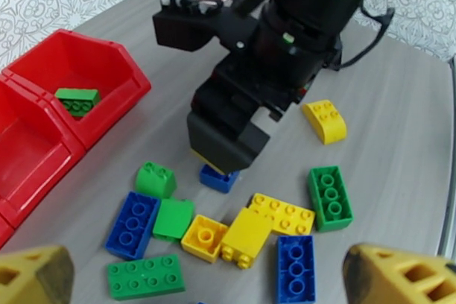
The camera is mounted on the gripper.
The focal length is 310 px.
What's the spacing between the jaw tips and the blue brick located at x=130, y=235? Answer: 19.6 cm
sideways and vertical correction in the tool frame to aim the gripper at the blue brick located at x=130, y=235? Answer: 6.6 cm left, 13.2 cm down
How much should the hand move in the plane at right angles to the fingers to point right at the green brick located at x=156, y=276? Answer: 3.9 cm left, 14.2 cm down
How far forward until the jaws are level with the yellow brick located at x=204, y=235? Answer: 12.9 cm
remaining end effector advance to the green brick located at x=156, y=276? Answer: 9.1 cm
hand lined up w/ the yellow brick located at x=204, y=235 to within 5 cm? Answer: No
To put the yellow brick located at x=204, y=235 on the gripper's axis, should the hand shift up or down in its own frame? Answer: Down
